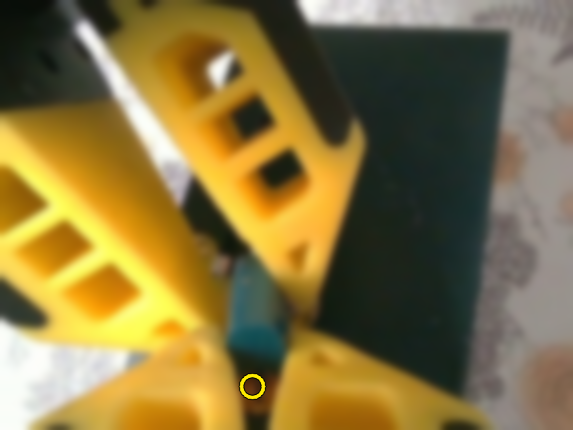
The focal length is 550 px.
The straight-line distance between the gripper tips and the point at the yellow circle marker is 1.4 cm.
